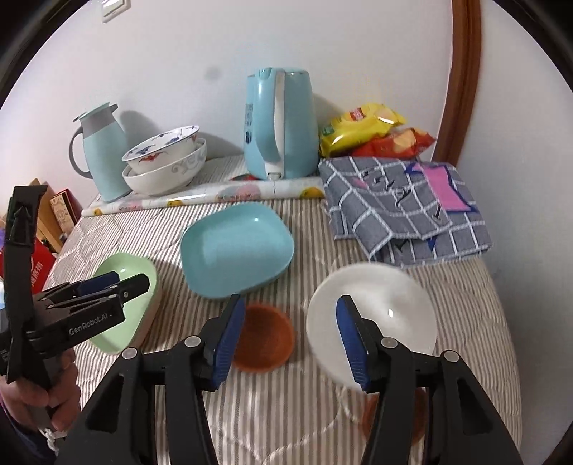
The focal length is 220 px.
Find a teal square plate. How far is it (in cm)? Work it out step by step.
Location: (237, 249)
Edge pixels: (183, 271), (288, 229)
Size in the image = √((288 - 183)² + (271 - 229)²) = 113 px
Actual size ≈ 14.5 cm
Depth = focal length × actual size / size in the image = 220 × 14.5 / 113 = 28.2 cm
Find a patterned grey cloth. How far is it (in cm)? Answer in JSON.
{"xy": [407, 212], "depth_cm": 28.9}
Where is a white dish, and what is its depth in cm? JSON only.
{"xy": [176, 175], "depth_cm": 34.7}
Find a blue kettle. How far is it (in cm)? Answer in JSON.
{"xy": [281, 128], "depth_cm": 31.5}
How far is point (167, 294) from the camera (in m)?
0.26
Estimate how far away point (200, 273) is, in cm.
26.9
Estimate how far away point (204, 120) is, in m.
0.43
